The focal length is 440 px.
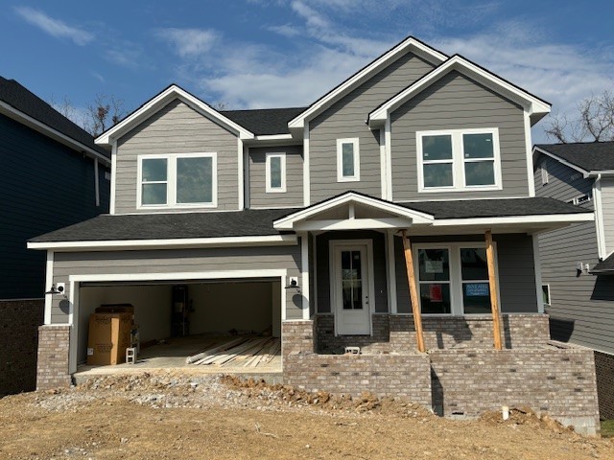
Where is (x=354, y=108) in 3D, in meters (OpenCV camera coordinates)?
(1.24, -3.16, 11.45)

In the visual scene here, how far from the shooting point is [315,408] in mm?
7793

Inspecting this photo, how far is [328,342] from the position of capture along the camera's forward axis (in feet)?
35.1

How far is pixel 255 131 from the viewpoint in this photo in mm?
12070

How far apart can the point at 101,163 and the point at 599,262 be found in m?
16.2

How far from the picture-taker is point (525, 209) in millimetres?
9188

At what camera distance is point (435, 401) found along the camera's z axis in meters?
8.45

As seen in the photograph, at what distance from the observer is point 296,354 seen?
8.47 m

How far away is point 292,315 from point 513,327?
5.25m

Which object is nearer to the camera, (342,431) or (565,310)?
(342,431)

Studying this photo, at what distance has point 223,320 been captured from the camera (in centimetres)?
1570

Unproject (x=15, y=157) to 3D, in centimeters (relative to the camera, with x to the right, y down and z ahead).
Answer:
(-762, -190, 1148)

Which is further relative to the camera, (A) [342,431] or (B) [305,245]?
(B) [305,245]

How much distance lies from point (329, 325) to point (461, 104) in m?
6.32

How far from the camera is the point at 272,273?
933cm

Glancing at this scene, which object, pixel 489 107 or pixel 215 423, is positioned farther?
pixel 489 107

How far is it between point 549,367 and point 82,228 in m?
10.2

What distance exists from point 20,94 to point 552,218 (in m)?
14.7

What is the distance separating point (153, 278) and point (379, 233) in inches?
212

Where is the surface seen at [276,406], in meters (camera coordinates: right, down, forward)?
(-0.53, 3.11, 7.72)

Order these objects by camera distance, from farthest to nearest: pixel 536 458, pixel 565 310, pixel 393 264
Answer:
pixel 565 310 → pixel 393 264 → pixel 536 458

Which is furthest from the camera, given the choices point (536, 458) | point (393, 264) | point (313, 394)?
point (393, 264)

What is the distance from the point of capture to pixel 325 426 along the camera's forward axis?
6.75m
